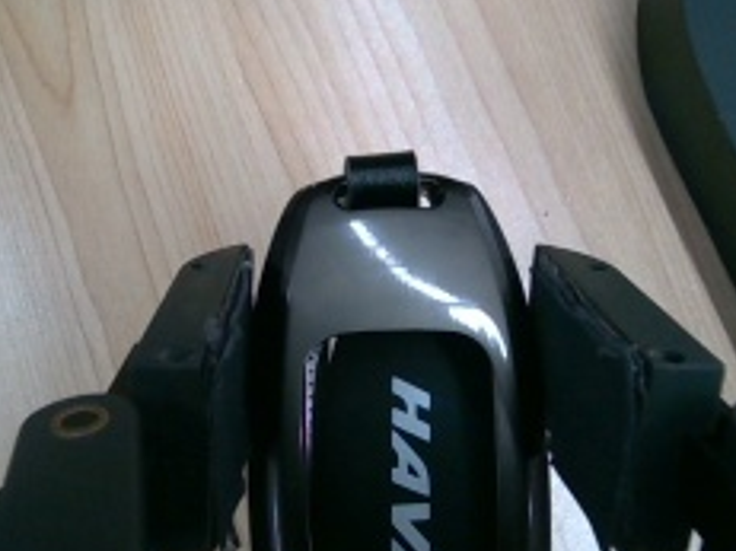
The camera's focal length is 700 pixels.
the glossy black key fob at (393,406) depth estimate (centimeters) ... 8.6
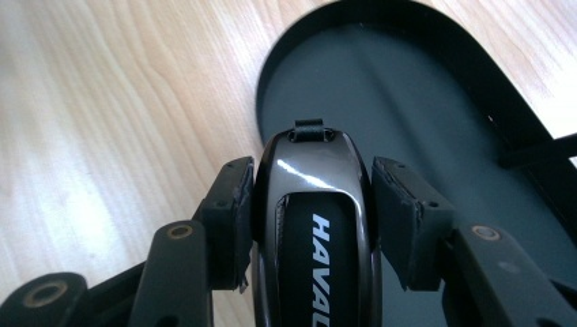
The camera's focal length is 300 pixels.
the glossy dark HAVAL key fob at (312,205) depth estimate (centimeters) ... 8.5
